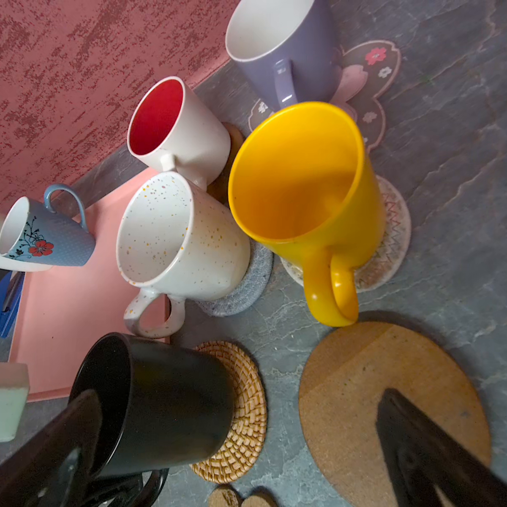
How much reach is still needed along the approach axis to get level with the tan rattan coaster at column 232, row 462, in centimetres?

7 centimetres

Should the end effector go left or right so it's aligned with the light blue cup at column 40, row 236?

left

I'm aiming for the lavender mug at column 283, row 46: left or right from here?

right

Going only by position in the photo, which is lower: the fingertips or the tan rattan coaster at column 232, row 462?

the tan rattan coaster at column 232, row 462

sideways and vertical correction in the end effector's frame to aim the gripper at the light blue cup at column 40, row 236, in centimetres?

left 26 centimetres, down 7 centimetres

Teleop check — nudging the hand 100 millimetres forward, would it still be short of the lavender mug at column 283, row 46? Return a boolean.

true

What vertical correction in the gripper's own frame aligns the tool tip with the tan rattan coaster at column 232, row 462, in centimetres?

down 17 centimetres

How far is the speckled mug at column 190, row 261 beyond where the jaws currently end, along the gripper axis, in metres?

0.12 metres

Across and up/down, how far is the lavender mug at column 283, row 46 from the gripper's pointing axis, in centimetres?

right 4 centimetres, up 12 centimetres

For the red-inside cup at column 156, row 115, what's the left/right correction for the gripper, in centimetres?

left 8 centimetres

